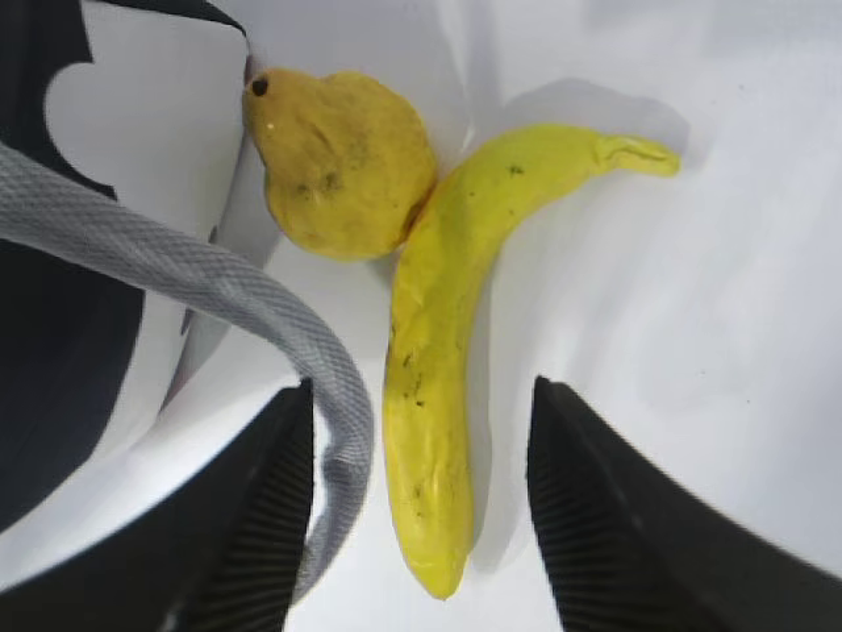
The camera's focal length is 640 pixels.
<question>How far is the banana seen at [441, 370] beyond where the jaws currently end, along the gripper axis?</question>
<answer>~107 millimeters</answer>
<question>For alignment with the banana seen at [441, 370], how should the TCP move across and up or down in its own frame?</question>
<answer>right by 11 millimeters, then down by 53 millimeters</answer>
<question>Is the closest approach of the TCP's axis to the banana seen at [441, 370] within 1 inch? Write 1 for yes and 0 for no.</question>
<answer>0</answer>
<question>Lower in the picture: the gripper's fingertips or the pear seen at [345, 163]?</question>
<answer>the gripper's fingertips</answer>
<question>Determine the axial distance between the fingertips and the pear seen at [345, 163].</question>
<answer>~128 millimeters</answer>
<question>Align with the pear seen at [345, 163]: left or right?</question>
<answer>left</answer>
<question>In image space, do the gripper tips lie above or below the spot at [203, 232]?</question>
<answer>below</answer>
